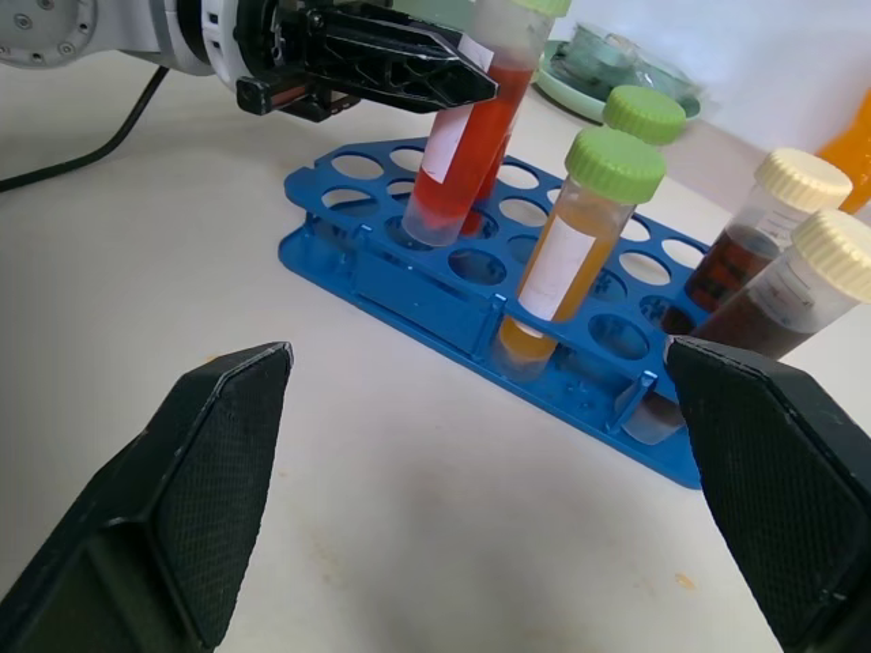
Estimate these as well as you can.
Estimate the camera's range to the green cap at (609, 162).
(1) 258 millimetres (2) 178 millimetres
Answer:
2
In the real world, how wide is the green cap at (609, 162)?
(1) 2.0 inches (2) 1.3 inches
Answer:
2
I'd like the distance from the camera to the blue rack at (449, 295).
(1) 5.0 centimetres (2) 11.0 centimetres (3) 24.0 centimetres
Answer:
3
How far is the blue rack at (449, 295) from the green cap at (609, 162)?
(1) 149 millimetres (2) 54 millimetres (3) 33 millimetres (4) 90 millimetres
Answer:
4
